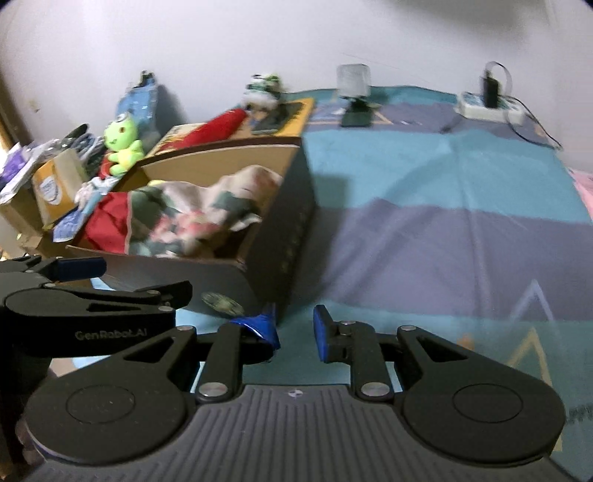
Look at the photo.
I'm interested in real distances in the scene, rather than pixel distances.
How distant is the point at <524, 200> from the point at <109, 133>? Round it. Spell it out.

Ninety-six centimetres

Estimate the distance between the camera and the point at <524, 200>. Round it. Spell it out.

Thirty centimetres

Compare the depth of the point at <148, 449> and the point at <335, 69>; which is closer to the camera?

The point at <148, 449>

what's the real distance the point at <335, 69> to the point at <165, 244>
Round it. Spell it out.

Fifty-eight centimetres

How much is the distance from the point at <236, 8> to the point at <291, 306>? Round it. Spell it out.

Seventy-one centimetres

